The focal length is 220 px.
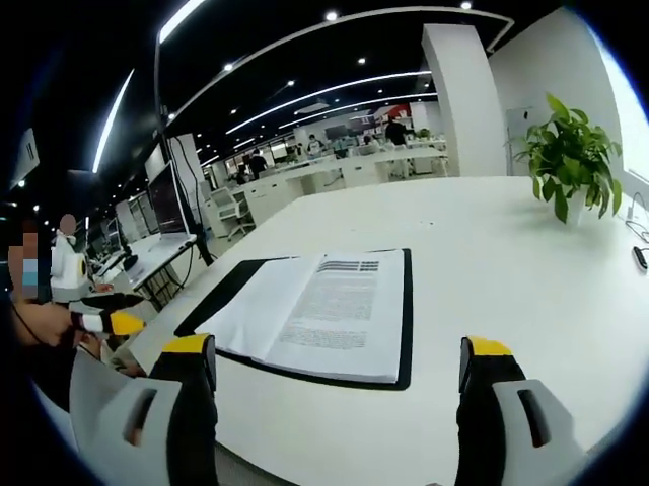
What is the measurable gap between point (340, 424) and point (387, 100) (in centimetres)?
704.9

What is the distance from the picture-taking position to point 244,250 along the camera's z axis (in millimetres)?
709

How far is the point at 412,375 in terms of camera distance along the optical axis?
0.690 feet

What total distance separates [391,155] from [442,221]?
2345 millimetres

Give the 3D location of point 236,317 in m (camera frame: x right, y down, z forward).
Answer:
(-0.191, 0.139, 0.380)

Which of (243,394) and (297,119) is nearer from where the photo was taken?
(243,394)

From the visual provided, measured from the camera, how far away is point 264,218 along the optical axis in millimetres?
2843

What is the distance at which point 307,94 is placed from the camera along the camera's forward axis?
4193mm

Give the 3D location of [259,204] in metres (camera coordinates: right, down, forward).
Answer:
(-1.012, -0.597, 2.779)

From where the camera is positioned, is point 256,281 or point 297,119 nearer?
point 256,281

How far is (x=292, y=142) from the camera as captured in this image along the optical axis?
554.4 cm

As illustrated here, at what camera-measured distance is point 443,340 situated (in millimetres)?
238

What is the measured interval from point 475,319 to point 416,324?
0.299ft

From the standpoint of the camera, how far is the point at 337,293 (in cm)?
37.6

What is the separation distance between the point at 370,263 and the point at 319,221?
384mm

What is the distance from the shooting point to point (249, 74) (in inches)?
106.80

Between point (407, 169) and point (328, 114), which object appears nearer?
point (407, 169)

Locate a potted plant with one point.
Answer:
(567, 156)
